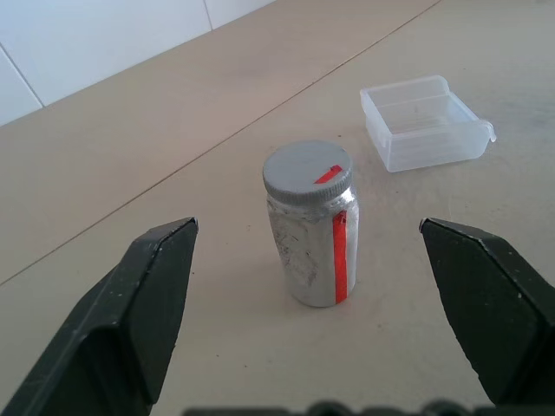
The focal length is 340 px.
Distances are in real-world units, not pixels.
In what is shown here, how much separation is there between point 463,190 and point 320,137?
158 mm

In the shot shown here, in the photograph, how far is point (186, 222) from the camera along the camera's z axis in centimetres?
9.5

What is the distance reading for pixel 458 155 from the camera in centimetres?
31.7

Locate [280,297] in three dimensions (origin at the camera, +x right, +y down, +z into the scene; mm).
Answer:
(2, 62, 241)

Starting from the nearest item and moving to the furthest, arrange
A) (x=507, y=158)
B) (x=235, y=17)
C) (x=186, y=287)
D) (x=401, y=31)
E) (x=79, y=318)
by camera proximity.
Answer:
(x=79, y=318), (x=186, y=287), (x=507, y=158), (x=401, y=31), (x=235, y=17)

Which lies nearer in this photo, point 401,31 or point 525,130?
point 525,130

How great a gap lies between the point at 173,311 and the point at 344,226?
4.95 inches

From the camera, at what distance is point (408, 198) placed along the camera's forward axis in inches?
11.62

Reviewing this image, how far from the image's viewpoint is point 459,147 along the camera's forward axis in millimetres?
315

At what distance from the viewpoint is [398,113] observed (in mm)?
379

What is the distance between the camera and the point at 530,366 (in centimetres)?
6.2

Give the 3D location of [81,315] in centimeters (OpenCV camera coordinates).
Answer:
(-3.5, 1.9, 6.0)

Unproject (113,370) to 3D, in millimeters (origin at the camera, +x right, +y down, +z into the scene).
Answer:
(-30, 29, 61)

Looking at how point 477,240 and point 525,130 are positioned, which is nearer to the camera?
point 477,240

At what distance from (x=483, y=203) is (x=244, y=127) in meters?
0.282

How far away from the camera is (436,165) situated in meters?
0.320

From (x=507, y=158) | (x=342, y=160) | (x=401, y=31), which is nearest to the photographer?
(x=342, y=160)

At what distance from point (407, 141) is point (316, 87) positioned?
0.701 feet

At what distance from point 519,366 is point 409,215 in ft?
0.751

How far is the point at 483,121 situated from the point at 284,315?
0.778 feet

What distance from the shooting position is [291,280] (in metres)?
0.221

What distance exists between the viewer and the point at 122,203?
0.364 m

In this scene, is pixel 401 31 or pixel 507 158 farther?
pixel 401 31
